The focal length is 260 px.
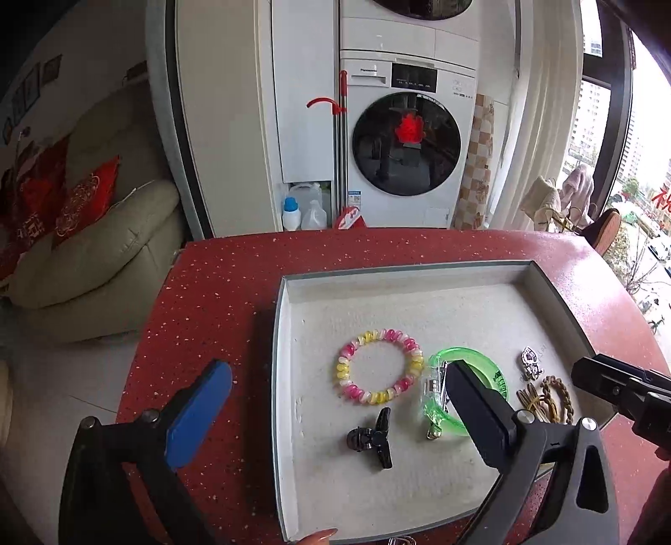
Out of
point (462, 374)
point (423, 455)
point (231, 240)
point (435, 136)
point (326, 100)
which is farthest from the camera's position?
point (435, 136)

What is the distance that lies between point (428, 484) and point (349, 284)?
0.608 ft

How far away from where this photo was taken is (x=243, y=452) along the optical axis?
0.154 m

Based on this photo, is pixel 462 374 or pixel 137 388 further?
pixel 137 388

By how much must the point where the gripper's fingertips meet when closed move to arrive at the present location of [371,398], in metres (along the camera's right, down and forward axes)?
(0.025, 0.048, 0.049)

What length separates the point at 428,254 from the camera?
12.45 inches

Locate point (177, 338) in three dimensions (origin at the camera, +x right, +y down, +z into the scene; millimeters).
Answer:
(-167, 53, 228)

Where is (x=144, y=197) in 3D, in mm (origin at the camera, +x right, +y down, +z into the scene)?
(-635, -292, 635)

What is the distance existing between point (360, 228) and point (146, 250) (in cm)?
65.0

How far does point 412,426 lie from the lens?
0.166 metres

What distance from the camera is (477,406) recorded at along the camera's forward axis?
0.076 m

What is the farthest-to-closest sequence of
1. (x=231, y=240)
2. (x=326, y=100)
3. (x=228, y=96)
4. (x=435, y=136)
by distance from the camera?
(x=435, y=136)
(x=326, y=100)
(x=228, y=96)
(x=231, y=240)

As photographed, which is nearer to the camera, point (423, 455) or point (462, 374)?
point (462, 374)

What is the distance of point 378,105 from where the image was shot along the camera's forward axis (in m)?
0.848

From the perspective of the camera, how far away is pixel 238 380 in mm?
198

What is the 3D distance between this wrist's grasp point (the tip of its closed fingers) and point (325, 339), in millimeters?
95

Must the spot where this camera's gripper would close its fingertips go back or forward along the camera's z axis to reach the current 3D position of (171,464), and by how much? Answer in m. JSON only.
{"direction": "back", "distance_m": 0.081}

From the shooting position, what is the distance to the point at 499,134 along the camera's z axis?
1.045m

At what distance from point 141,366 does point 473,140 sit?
56.08 inches

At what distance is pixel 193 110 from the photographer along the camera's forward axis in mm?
576

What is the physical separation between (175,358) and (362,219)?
1.070 m

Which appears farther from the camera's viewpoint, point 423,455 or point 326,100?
point 326,100

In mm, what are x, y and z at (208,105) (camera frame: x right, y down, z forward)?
(-398, -558, 574)

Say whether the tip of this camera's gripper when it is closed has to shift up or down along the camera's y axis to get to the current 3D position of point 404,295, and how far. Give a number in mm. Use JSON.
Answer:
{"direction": "up", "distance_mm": 26}

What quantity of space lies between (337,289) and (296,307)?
0.144 feet

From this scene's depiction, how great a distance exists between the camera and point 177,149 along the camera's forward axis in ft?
2.183

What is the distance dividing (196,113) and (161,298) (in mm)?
683
